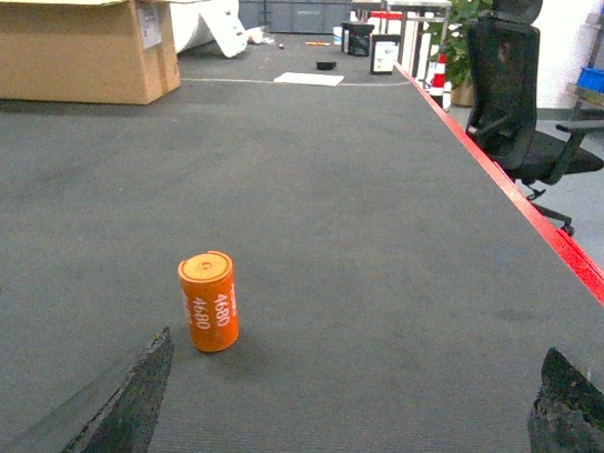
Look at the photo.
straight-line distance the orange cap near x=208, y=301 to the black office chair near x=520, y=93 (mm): 1820
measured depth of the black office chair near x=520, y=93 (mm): 1802
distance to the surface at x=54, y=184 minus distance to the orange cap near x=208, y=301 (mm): 361
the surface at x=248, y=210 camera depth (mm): 654
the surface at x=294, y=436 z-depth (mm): 326
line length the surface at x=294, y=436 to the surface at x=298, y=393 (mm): 39
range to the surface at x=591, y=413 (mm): 79
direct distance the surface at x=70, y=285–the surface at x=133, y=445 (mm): 455
